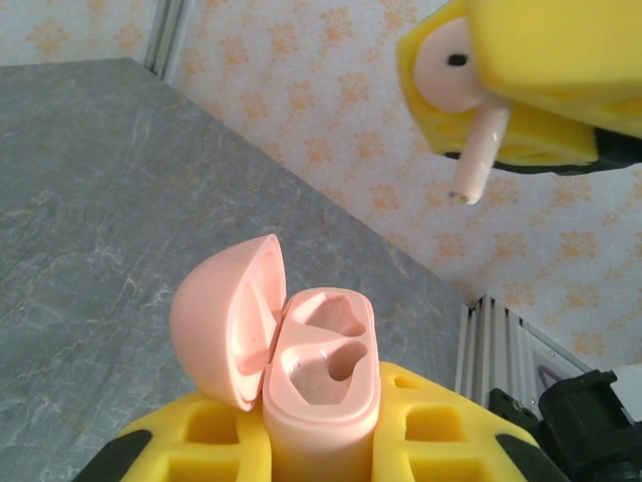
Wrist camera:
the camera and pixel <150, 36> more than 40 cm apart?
Yes.
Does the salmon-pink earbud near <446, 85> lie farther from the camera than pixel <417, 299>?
No.
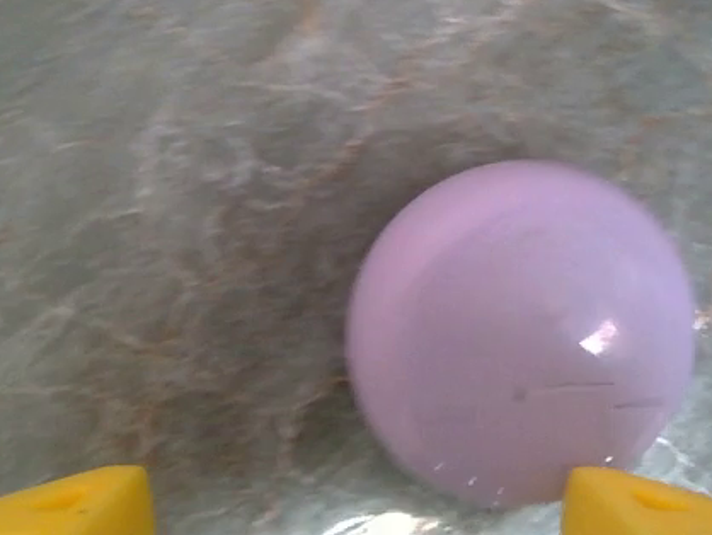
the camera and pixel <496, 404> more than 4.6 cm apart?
Yes.
